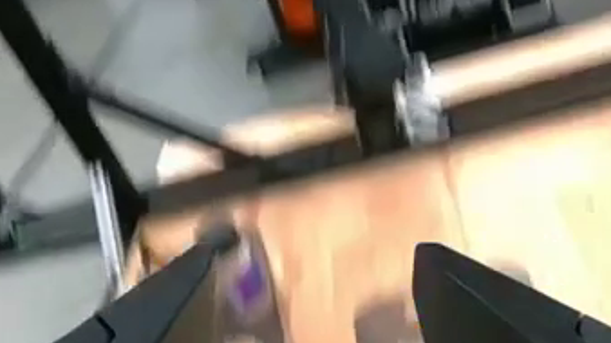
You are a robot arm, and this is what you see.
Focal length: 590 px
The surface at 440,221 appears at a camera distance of 25.6 inches.
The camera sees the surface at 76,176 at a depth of 108.1 inches.
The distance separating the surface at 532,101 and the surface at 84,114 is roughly 21.8 inches.
